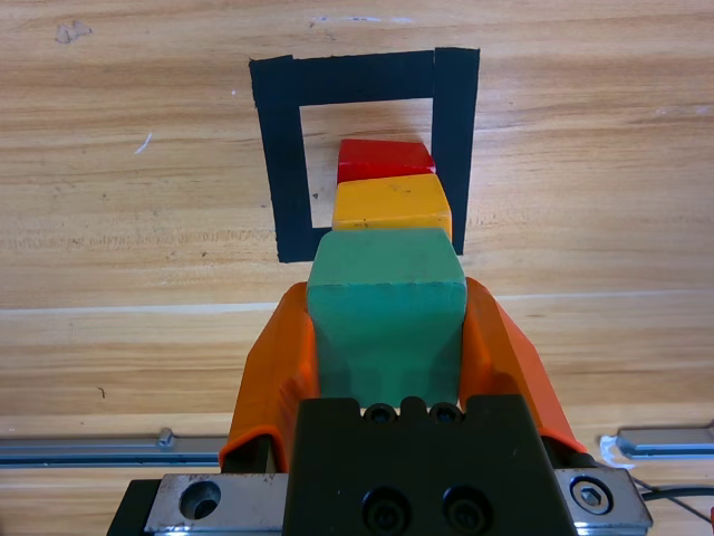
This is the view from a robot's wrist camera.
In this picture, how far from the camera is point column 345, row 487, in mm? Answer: Looks like 65 mm.
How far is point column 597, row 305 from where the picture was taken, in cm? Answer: Point column 597, row 305 sits about 25.7 cm away.
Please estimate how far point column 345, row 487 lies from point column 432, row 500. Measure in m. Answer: I get 0.013 m.
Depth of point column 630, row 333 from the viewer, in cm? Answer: I'd estimate 26.6 cm.
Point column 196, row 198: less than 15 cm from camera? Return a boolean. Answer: false
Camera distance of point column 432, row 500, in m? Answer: Depth: 0.063 m.
